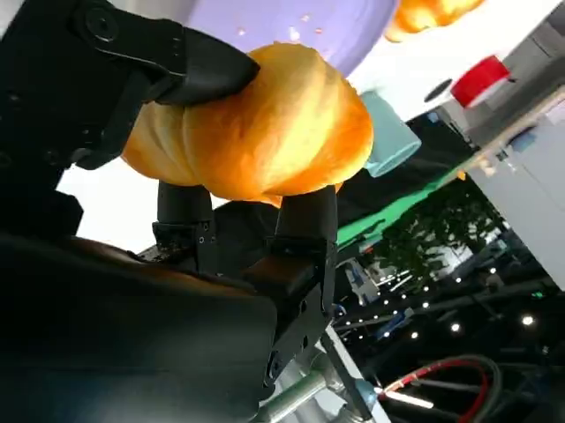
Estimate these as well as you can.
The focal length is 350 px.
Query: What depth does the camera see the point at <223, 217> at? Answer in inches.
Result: 34.7 in
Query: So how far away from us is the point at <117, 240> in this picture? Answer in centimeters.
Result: 43.9 cm
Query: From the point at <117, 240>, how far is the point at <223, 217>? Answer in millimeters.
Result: 449 mm
